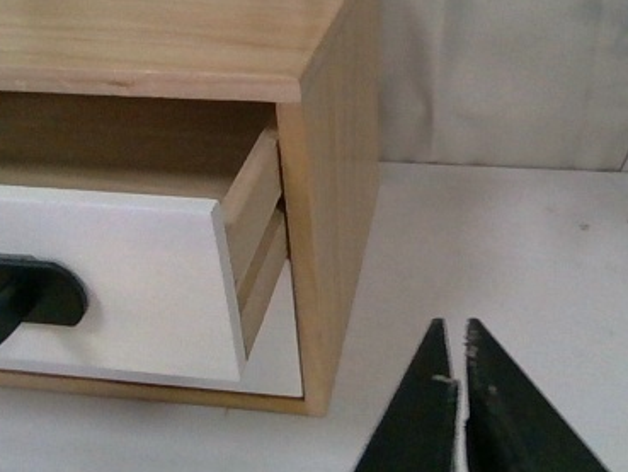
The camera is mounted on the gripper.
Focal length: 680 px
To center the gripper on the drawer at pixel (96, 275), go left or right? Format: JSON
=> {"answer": "left"}
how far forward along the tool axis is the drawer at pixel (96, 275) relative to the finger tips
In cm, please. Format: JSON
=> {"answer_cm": 11.4}
